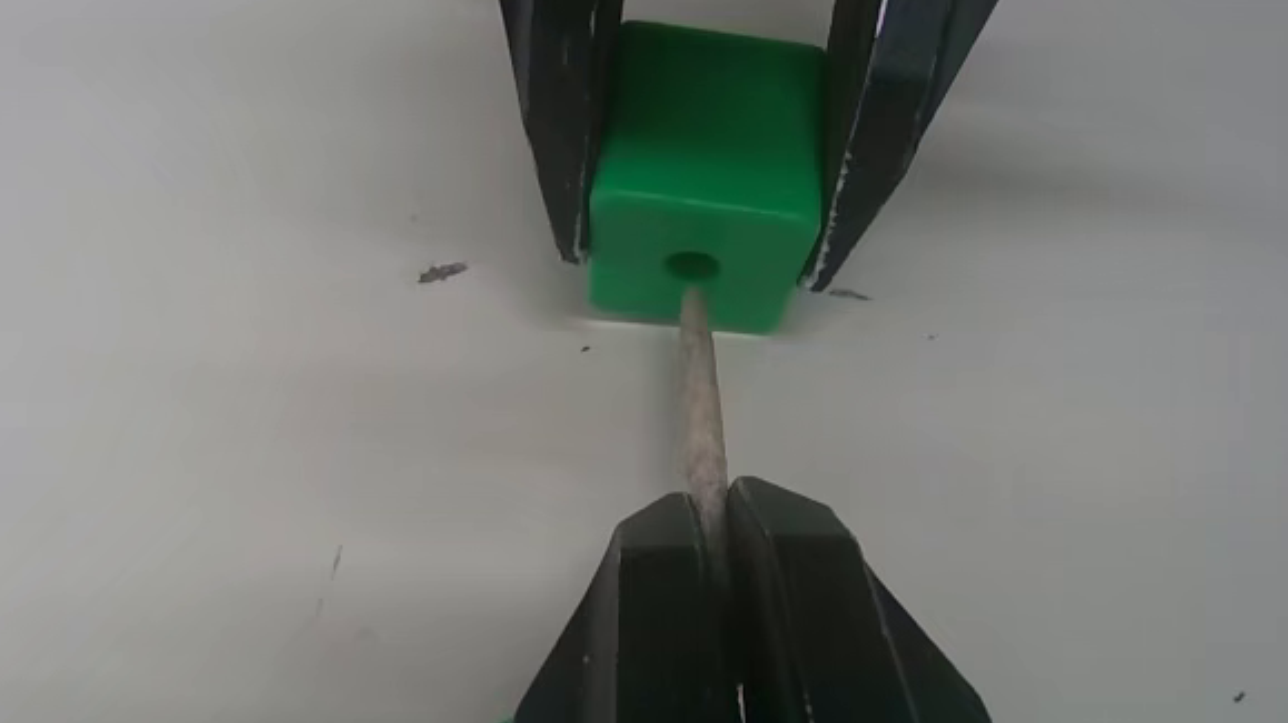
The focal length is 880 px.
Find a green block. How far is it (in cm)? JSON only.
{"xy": [708, 194], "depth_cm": 10.3}
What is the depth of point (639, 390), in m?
0.124
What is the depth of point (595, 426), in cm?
12.2
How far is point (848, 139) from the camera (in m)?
0.099
